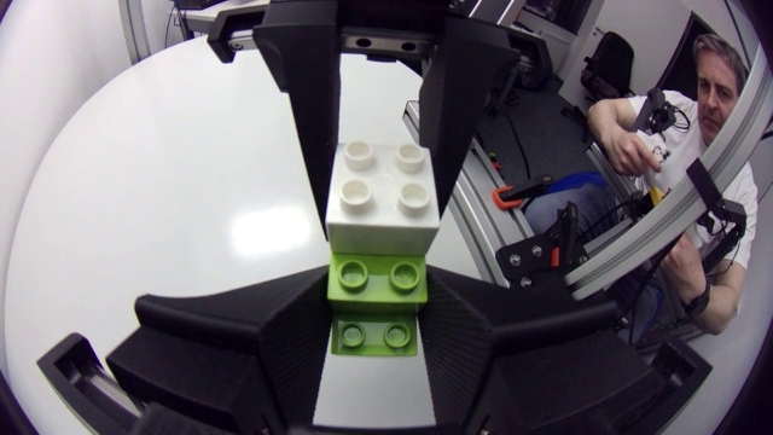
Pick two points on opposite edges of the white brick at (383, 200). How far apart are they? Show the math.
Physical size ≈ 3.4 cm
Opposite edges: (381, 254), (386, 146)
Size in the image = √((386 - 381)² + (254 - 146)²) = 108 px
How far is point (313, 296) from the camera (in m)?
0.076
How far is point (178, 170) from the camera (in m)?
0.321
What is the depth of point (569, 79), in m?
2.429
